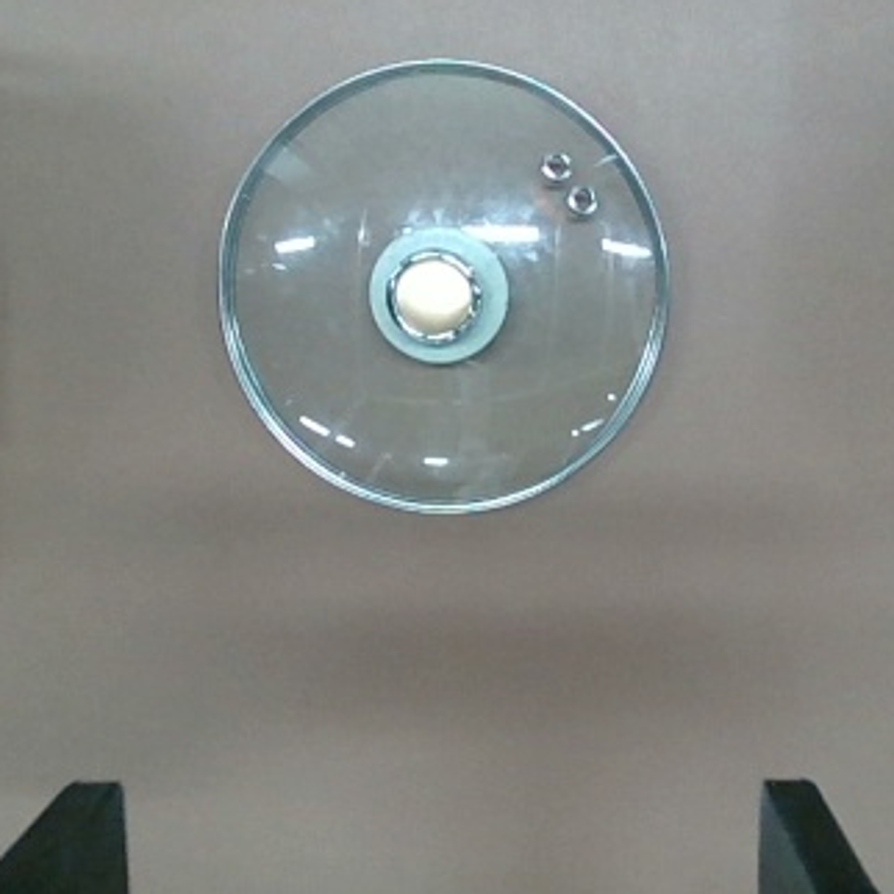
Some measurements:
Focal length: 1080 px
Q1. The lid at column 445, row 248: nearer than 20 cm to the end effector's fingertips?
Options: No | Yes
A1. No

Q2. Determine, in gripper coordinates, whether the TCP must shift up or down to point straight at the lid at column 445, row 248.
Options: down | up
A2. up

